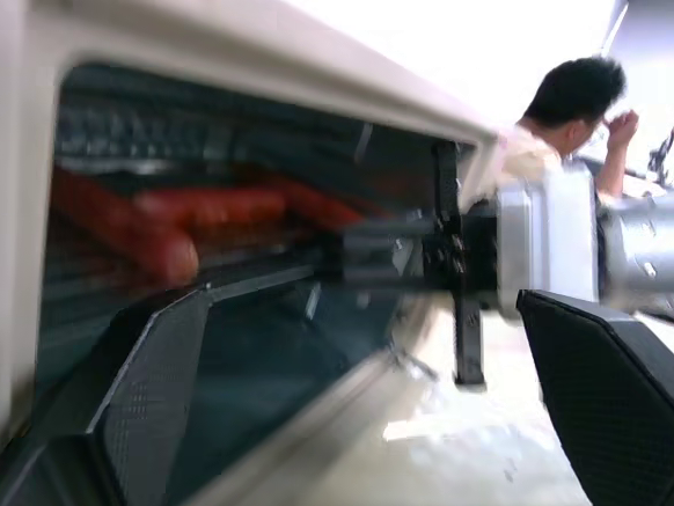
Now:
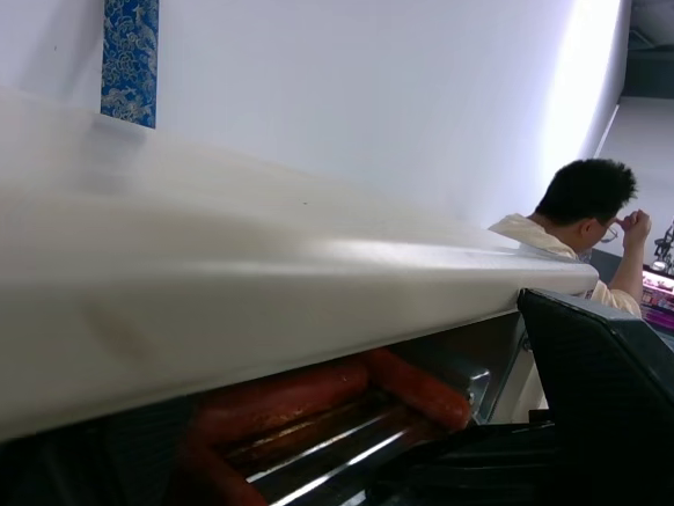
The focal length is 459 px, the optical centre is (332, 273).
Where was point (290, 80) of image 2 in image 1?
out of view
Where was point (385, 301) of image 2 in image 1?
[273, 58]
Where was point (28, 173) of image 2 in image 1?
out of view
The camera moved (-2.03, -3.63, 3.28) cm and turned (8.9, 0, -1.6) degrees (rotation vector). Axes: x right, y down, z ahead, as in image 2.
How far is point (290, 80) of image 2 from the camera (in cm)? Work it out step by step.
Match in image 1: out of view, so can't triangulate
Depth ≈ 56.5 cm
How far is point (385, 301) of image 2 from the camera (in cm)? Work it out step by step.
Match in image 1: (273, 58)
Lens distortion: small
Without the rotation = (273, 58) rotated by (-8.9, 0, 1.6) degrees = (281, 138)
Parallax in y = 138 - 301 = -163 px
Pixels from centre = 138 - 273 = -135 px
Depth = (focal length · move down - pixels from centre · move ahead) / parallax = (459 · (-3.63) - (-135) · 3.28) / (-163) = (-1666.17 - (-442.8)) / (-163) = -1223.37 / (-163) = 7.5 cm
